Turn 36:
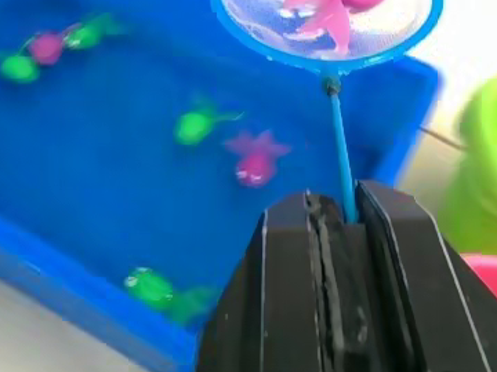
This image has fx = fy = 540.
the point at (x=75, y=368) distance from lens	251 millimeters
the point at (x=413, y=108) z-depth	281 millimeters
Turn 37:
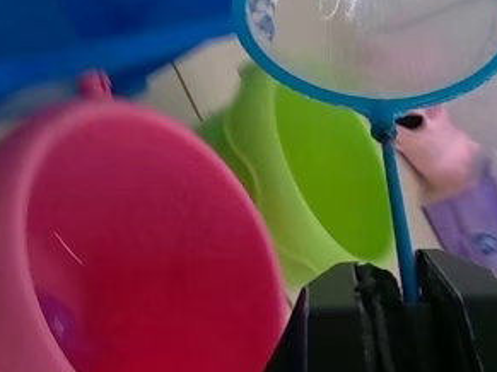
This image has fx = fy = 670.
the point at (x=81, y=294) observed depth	276 millimeters
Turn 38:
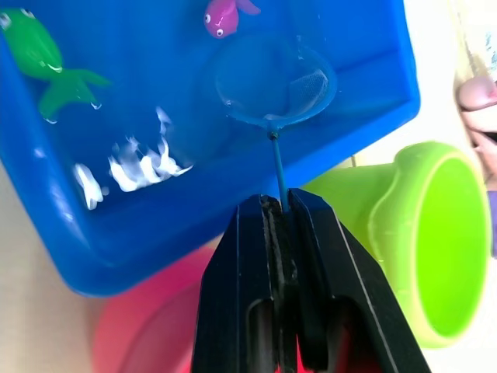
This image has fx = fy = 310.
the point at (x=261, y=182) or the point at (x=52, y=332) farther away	the point at (x=52, y=332)
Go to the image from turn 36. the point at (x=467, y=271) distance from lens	64 millimeters
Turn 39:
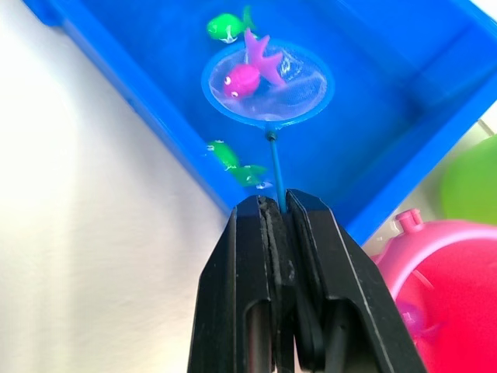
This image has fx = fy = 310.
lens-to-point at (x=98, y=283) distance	185 millimeters
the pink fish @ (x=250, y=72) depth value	184 millimeters
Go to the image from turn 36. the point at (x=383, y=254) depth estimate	70 millimeters
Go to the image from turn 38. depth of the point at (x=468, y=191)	198 millimeters
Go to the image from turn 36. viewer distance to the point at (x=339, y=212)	80 millimeters
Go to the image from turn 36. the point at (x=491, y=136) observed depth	229 millimeters
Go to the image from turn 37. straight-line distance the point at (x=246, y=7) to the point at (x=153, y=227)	106 millimeters
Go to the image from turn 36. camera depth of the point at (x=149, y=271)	270 millimeters
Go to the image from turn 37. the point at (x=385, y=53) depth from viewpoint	183 millimeters
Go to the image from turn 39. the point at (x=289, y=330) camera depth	62 millimeters
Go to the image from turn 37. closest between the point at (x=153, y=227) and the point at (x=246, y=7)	the point at (x=246, y=7)
